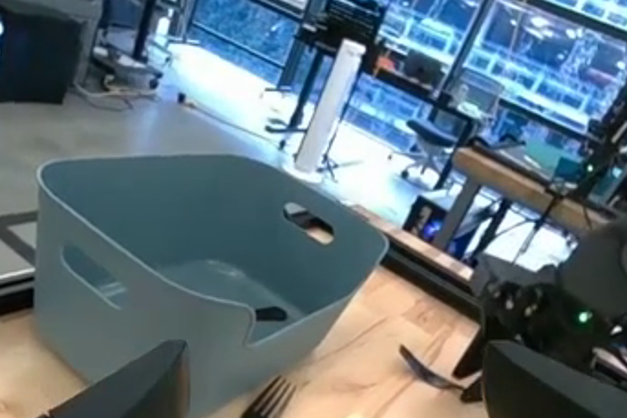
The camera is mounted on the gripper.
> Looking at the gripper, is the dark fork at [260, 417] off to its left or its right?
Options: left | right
left
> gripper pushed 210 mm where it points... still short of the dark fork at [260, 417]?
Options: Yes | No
Yes
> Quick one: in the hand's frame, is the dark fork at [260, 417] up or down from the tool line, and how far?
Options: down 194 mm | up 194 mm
down 194 mm
